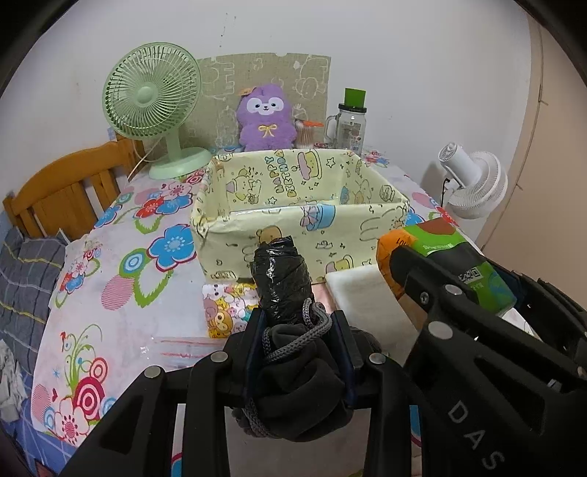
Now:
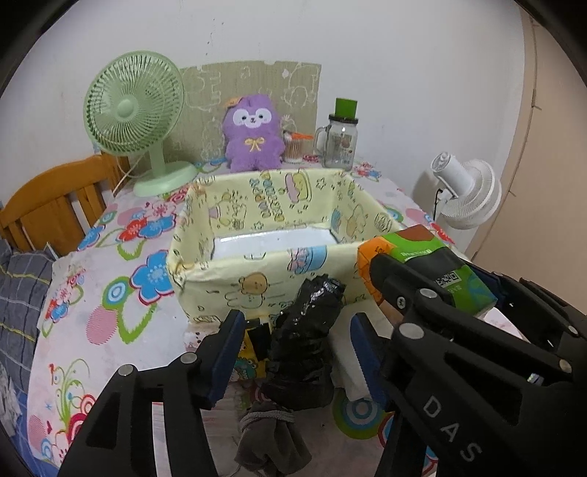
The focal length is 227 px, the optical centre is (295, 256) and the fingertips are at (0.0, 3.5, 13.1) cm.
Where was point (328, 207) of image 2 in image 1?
[337, 185]
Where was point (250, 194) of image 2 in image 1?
[265, 170]
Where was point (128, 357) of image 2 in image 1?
[143, 320]
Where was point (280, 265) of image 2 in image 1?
[293, 220]
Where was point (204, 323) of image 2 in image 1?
[221, 278]
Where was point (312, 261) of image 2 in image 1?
[322, 219]
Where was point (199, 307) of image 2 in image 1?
[217, 261]
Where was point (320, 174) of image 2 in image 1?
[330, 154]
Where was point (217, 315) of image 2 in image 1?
[233, 271]
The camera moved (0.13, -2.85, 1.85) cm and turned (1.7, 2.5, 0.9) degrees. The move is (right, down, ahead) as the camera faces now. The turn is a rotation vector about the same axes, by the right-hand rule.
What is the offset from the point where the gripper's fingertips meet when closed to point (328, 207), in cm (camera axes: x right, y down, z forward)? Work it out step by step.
Match in image 1: (337, 185)
Lens distortion: too large to triangulate
Estimated depth ≈ 30.3 cm
Right of the camera ≈ 4.5 cm
Down from the camera ≈ -6.7 cm
From the fingertips = (right, down, depth) - fingertips = (4.5, -6.7, 30.3) - (0.0, 3.5, 13.1) = (4.5, -10.2, 17.2) cm
Would the fingertips close on that exact spot? no
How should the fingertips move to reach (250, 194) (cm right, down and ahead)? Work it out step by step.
Match in image 1: (265, 170)
Lens distortion: too large to triangulate
Estimated depth ≈ 26.5 cm
Right of the camera ≈ -5.6 cm
Down from the camera ≈ -7.6 cm
From the fingertips = (right, down, depth) - fingertips = (-5.6, -7.6, 26.5) - (0.0, 3.5, 13.1) = (-5.6, -11.1, 13.4) cm
Would the fingertips close on that exact spot? no
